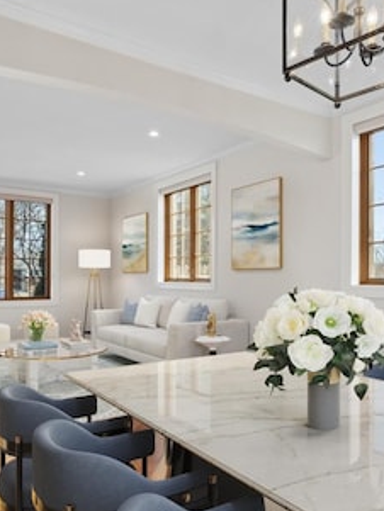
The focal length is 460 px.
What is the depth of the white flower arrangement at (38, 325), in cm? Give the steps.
Endpoints: (21, 325), (58, 325)
Actual size ≈ 38.0 cm
Apparent size = 58 - 21 = 37 px
Depth = focal length · actual size / apparent size = 460 · 38.0 / 37 = 472.4 cm
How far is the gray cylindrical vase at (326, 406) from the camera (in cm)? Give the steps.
Endpoints: (324, 382), (324, 431)
Actual size ≈ 14.2 cm
Apparent size = 431 - 382 = 49 px
Depth = focal length · actual size / apparent size = 460 · 14.2 / 49 = 133.3 cm
